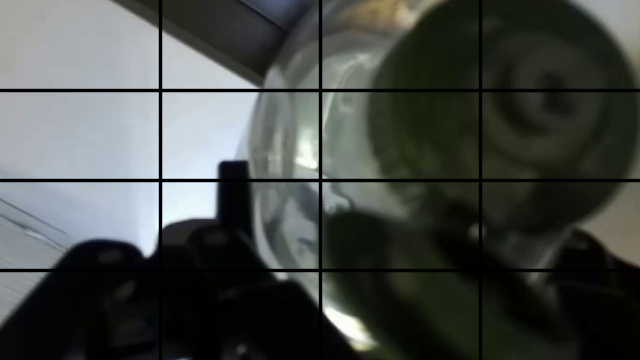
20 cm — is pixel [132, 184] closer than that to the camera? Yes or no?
no
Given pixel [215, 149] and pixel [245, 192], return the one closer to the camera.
pixel [245, 192]
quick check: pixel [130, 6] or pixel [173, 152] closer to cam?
pixel [130, 6]
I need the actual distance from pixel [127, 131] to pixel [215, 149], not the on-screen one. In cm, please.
6.1 cm
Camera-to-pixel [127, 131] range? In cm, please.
42.4 cm
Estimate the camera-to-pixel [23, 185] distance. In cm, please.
43.2 cm
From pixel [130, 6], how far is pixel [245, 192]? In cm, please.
27.0 cm
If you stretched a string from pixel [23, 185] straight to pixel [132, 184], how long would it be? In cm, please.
7.3 cm
